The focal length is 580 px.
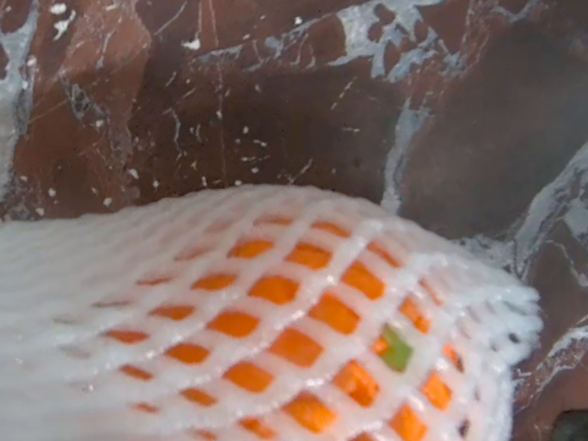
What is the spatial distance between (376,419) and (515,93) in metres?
0.13

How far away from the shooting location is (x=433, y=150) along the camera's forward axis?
19.7 cm

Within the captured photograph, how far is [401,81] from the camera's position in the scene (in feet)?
0.60

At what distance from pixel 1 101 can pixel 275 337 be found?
7.7 centimetres

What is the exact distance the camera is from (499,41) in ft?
0.66

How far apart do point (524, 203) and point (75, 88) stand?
15.5cm

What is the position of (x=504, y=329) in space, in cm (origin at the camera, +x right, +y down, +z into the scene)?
(4.0, 2.1, 14.5)

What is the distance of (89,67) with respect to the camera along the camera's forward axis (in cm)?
13.0

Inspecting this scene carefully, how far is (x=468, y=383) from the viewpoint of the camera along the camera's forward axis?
0.13 meters

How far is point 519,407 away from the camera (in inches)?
9.70

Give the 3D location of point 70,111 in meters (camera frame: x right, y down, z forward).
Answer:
(-0.053, -0.024, 0.130)

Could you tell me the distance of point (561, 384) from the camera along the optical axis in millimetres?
256

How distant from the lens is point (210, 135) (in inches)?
6.03

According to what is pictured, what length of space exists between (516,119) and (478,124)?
0.01 m

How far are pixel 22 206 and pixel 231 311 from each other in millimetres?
61

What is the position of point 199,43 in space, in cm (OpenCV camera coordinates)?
(-2.4, -4.2, 14.5)

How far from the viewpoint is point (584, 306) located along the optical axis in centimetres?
25.2

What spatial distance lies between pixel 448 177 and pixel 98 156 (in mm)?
112
